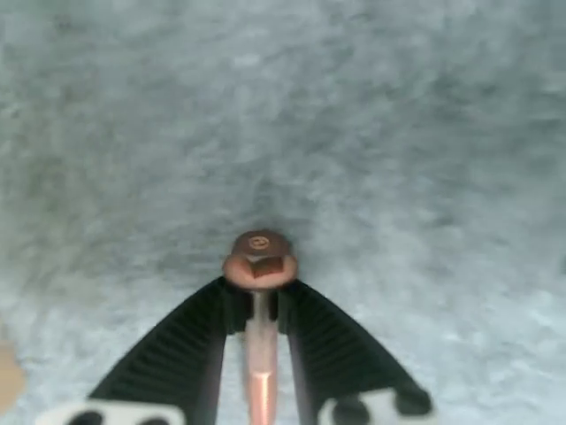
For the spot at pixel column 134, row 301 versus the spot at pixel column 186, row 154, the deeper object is the spot at pixel column 134, row 301.
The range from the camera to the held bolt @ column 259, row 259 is 0.109 metres.
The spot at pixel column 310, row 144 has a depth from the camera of 0.109 metres.
